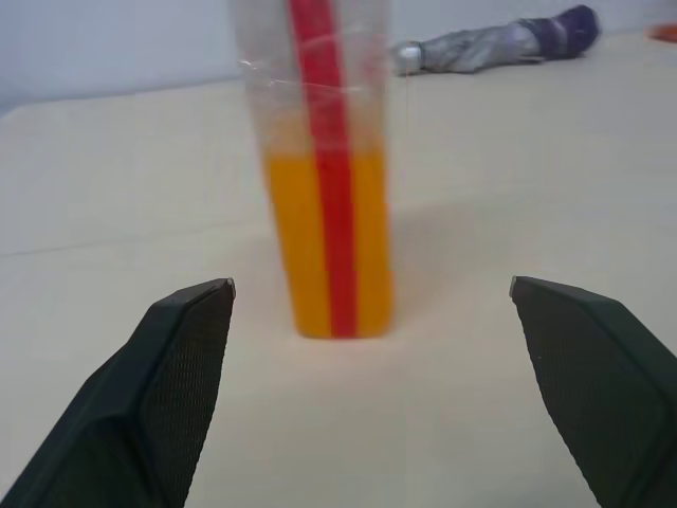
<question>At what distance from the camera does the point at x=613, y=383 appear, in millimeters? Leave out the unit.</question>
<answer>67</answer>
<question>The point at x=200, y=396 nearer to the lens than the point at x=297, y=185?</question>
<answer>Yep</answer>
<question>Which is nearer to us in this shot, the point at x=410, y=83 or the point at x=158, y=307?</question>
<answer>point at x=158, y=307</answer>
